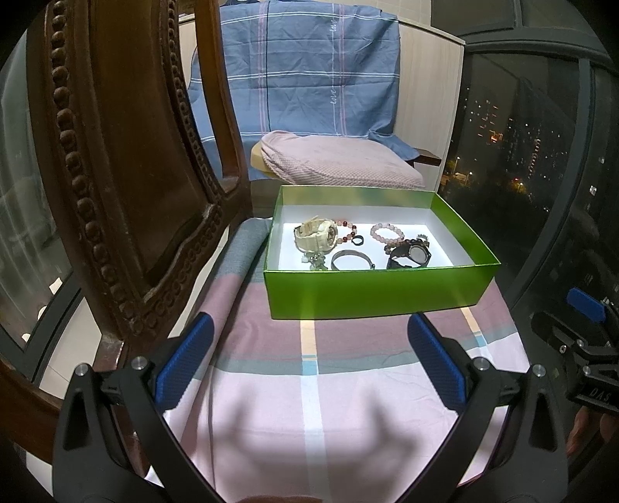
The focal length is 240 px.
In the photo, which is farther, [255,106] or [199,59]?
[255,106]

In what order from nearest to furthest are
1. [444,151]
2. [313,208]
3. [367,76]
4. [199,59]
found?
[199,59] → [313,208] → [367,76] → [444,151]

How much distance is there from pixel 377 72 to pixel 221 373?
1.141 m

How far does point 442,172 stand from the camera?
3.673 feet

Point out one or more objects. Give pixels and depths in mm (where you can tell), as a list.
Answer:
- metal bangle [348, 261]
- red-and-pink bead bracelet [346, 230]
- cream watch [315, 237]: 327 mm
- green box [368, 290]: 226 mm
- pale pink bead bracelet [387, 233]
- black watch [412, 257]: 326 mm

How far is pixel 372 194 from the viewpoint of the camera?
0.380 meters

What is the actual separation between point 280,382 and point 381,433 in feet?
0.342

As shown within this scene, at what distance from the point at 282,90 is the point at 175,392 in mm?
1067

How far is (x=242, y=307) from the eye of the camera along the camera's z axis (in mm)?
261

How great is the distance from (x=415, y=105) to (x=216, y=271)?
114.4 centimetres

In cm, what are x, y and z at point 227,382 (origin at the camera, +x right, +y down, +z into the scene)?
(-7.6, 12.6, 18.5)

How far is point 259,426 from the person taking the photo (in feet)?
0.506

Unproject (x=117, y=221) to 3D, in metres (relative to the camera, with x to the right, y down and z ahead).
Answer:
(-0.124, -0.016, 0.116)

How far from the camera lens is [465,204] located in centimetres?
99.5

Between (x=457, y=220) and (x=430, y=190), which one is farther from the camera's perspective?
(x=430, y=190)

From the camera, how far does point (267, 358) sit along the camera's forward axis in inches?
8.35

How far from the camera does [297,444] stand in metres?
0.143

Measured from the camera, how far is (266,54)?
29.78 inches
